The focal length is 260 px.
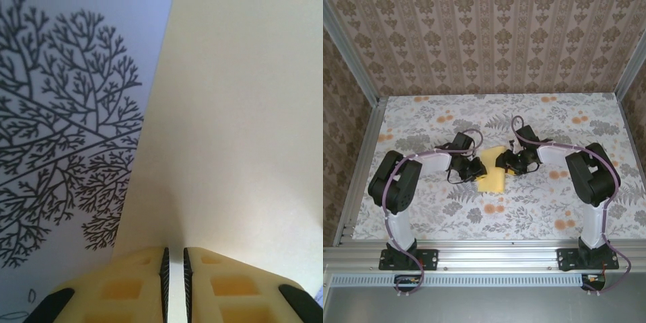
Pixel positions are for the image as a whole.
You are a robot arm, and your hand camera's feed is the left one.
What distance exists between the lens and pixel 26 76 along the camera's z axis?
0.168 feet

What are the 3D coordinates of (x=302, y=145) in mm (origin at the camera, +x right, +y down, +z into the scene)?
(63, -7, 115)

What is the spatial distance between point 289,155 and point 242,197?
0.029 metres

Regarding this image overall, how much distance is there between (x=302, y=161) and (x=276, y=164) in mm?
18

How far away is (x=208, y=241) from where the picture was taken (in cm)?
11.1

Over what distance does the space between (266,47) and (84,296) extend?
0.287 ft

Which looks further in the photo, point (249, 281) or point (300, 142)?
point (300, 142)

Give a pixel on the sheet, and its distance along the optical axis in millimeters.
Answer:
(257, 121), 93 millimeters

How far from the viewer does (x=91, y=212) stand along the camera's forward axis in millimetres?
72

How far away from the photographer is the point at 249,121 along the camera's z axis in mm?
92

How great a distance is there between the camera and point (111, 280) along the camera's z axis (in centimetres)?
7.1

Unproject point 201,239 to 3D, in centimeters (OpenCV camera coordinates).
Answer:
(1.6, 3.2, 10.8)

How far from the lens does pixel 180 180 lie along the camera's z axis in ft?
0.287

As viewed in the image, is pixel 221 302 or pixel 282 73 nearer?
pixel 221 302

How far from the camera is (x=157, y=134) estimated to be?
2.91 inches

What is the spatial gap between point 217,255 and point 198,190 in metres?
0.024

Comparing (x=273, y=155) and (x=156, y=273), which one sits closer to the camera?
(x=156, y=273)

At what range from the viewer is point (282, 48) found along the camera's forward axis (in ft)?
0.280
